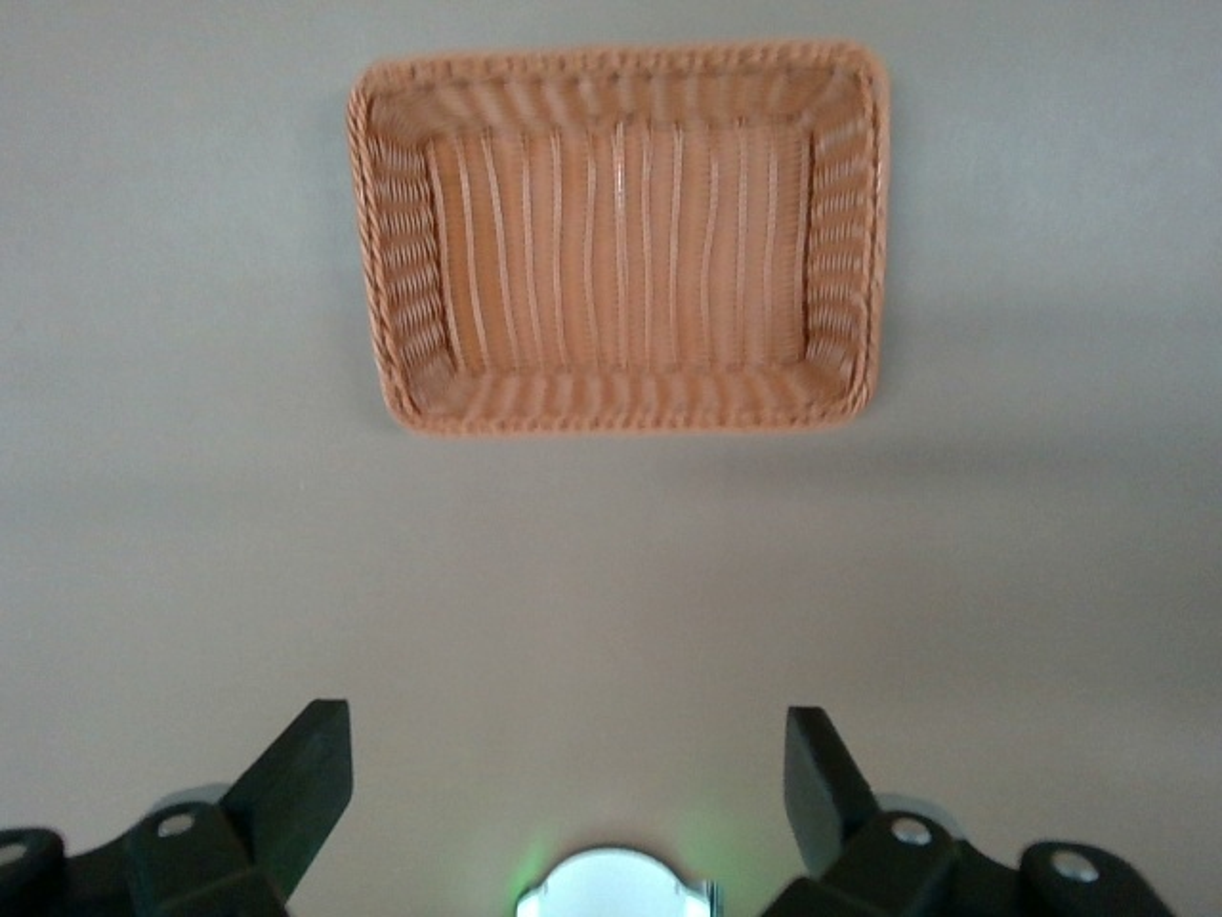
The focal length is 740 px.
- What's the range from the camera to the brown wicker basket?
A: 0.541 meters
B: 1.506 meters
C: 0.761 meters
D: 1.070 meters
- A
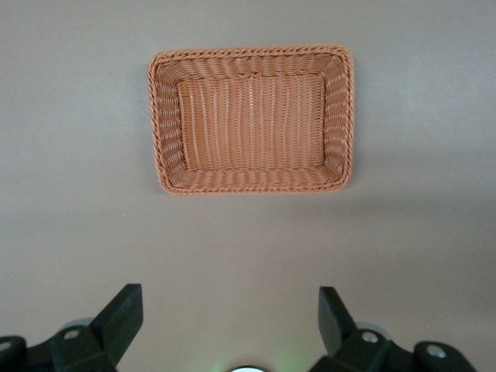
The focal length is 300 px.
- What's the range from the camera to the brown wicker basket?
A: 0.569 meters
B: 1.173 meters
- A
